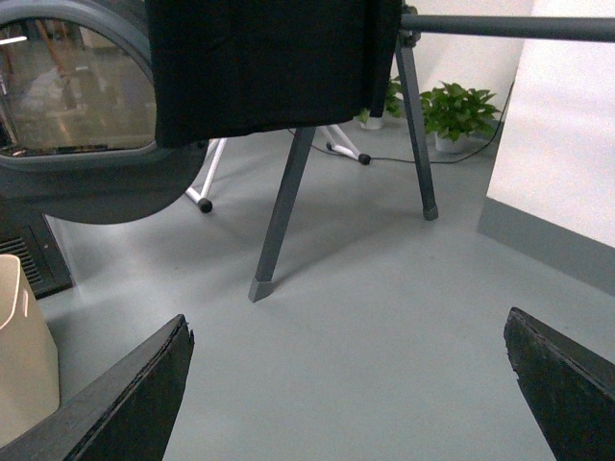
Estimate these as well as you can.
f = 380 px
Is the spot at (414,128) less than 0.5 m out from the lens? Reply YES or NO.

NO

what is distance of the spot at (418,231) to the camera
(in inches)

46.6 in

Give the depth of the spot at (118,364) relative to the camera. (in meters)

0.076 m

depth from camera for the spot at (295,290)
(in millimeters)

967 mm

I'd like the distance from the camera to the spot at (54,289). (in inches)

38.8 in

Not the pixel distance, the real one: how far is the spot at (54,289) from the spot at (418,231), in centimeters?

103.2 cm

